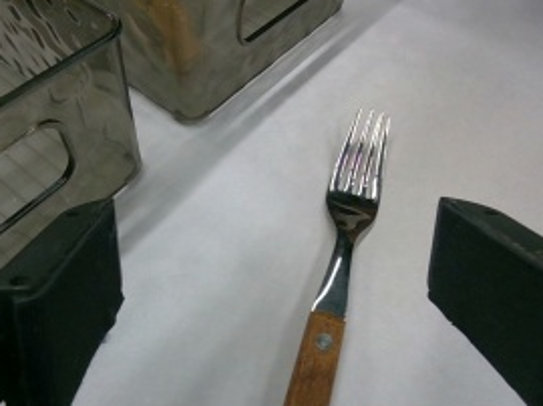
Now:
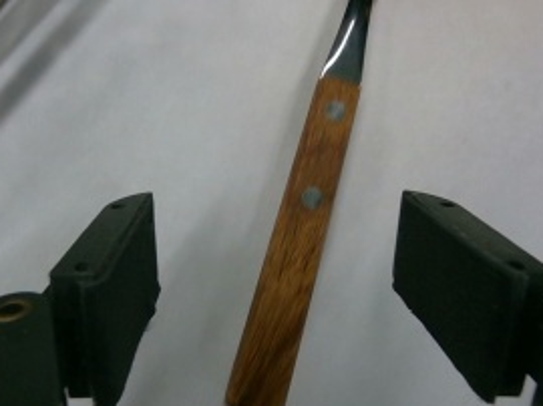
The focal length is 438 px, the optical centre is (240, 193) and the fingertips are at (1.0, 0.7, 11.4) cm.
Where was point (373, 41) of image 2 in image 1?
[354, 280]
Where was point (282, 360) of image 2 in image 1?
out of view
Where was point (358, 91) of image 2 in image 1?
[344, 323]
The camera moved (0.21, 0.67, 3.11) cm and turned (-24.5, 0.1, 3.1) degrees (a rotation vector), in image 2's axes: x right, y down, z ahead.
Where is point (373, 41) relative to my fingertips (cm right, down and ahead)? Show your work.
Same point in image 1: (354, 280)
Lens distortion: small
Without the rotation = (354, 280) rotated by (24.5, -0.1, -3.1) degrees = (354, 83)
Disparity in y = 83 - 41 = 42 px
Pixels from centre = 83 - 193 = -110 px
Depth = (focal length × move down - pixels from centre × move ahead) / disparity = (438 × 0.67 - (-110) × 3.11) / 42 = (293.46 - (-342.1)) / 42 = 635.56 / 42 = 15.1 cm
Right of the camera = (x - centre x) × depth / focal length = (373 - 240) × 15.1 / 438 = 4.6 cm
Down from the camera = (y - centre y) × depth / focal length = (41 - 193) × 15.1 / 438 = -5.2 cm
Offset = (right, down, depth) - fingertips = (4.6, -5.2, 15.1) - (1.0, 0.7, 11.4) = (3.6, -5.9, 3.7) cm
Between the fingers? no
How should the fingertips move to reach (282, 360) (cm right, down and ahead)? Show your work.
Same point in image 1: out of view, so can't triangulate
Estimated depth ≈ 12.0 cm
Right of the camera = (x - centre x) × depth / focal length = (282 - 240) × 12.0 / 438 = 1.2 cm
Down from the camera = (y - centre y) × depth / focal length = (360 - 193) × 12.0 / 438 = 4.6 cm
Offset = (right, down, depth) - fingertips = (1.2, 4.6, 12.0) - (1.0, 0.7, 11.4) = (0.2, 3.9, 0.6) cm
Between the fingers? no
